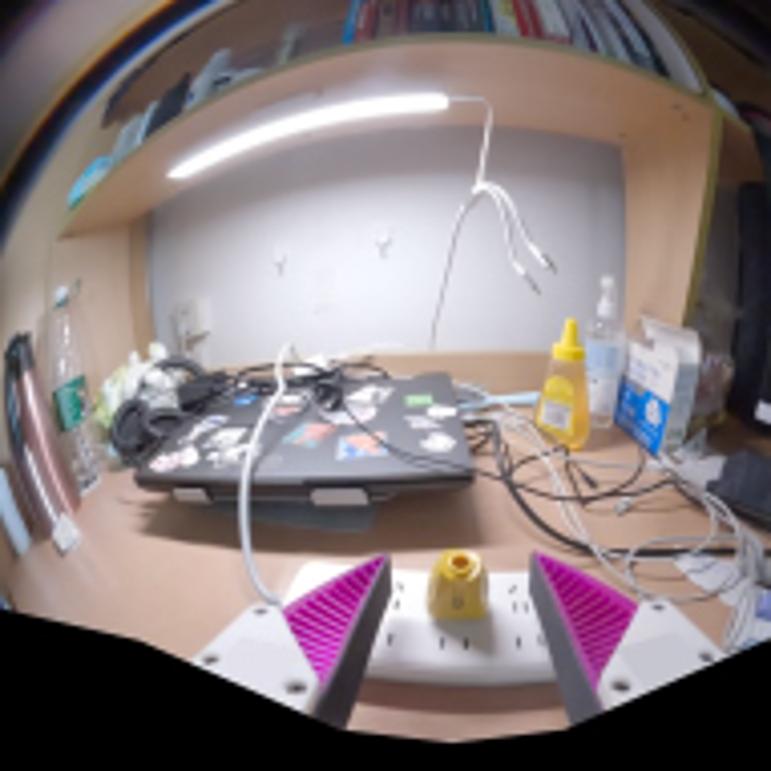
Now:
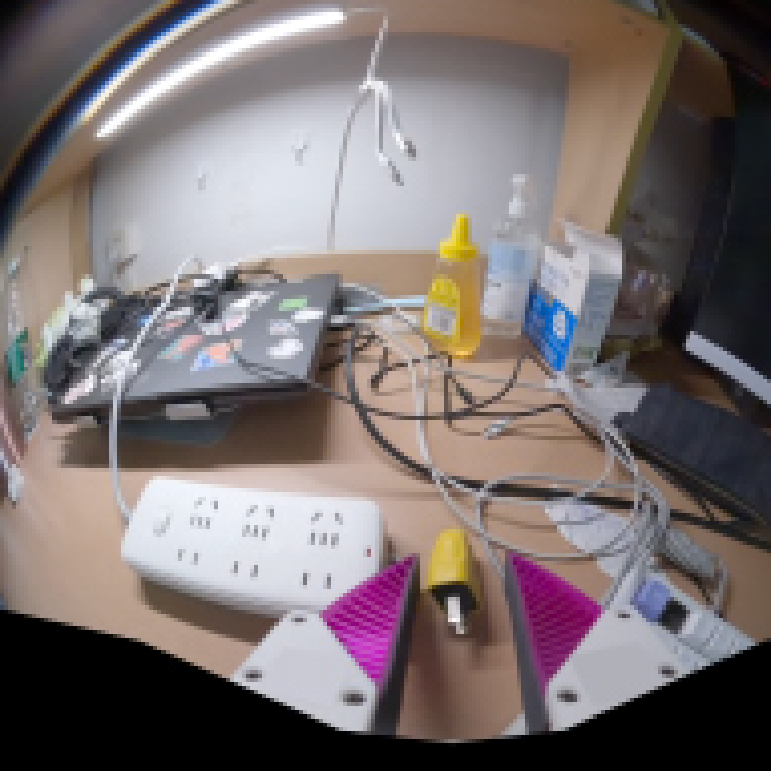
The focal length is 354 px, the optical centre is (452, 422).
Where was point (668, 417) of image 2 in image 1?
[749, 477]
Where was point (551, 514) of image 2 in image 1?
[680, 567]
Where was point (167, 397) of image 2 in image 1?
[315, 482]
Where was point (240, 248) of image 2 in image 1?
[326, 340]
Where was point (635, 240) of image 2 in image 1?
[699, 325]
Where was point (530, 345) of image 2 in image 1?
[624, 432]
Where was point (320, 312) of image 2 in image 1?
[453, 409]
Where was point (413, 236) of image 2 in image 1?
[496, 335]
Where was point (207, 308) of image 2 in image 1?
[333, 398]
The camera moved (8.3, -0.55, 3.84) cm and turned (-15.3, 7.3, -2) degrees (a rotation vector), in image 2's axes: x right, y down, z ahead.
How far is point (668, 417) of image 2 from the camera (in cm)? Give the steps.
In image 1: (749, 477)
Lens distortion: too large to triangulate
Estimated depth ≈ 27.0 cm
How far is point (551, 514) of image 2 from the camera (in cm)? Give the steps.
In image 1: (680, 567)
Lens distortion: too large to triangulate
Estimated depth ≈ 23.1 cm
